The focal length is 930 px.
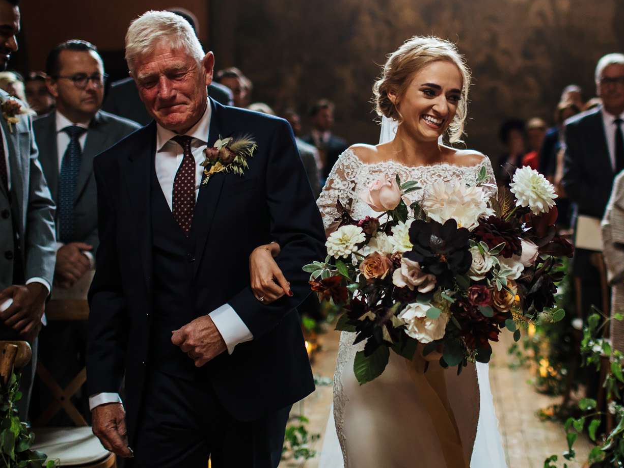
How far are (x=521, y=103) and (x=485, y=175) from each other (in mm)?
11035

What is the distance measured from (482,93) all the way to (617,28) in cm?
203

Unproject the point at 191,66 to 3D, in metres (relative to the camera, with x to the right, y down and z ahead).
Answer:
(-0.33, -0.46, 2.58)

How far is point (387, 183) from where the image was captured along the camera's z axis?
237 centimetres

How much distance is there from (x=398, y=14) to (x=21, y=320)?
10655 mm

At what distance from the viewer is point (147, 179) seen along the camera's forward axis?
2609mm

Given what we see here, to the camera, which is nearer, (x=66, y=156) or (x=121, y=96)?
(x=66, y=156)

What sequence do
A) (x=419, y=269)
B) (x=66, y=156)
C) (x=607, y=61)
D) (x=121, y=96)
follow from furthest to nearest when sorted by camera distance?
(x=607, y=61) > (x=121, y=96) > (x=66, y=156) > (x=419, y=269)

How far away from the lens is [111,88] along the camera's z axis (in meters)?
5.50

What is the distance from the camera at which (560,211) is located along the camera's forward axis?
361 inches

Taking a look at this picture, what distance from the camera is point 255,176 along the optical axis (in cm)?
261

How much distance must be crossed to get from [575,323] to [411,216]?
403 cm

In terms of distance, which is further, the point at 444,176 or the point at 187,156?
the point at 444,176

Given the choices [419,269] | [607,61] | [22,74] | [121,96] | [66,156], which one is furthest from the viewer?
[22,74]

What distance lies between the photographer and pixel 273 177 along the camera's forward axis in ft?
8.58

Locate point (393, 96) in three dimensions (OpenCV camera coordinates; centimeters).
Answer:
(30, -51, 345)

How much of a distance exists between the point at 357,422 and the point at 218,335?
64 centimetres

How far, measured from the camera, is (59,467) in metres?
3.32

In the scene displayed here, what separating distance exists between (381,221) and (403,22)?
36.8ft

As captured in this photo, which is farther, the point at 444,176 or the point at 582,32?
the point at 582,32

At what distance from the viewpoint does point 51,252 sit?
11.8 feet

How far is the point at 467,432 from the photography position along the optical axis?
2.94m

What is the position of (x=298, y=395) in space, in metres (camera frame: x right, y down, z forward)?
(-0.04, 0.46, 2.66)
